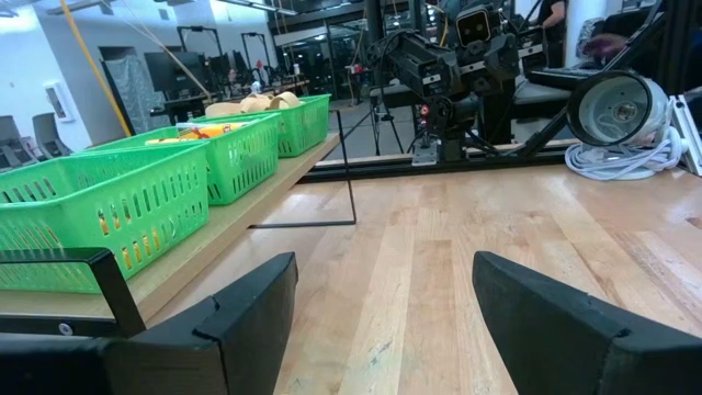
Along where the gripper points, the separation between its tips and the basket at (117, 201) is 6.5 cm.
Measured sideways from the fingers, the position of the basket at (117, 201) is 12.6 cm to the left.
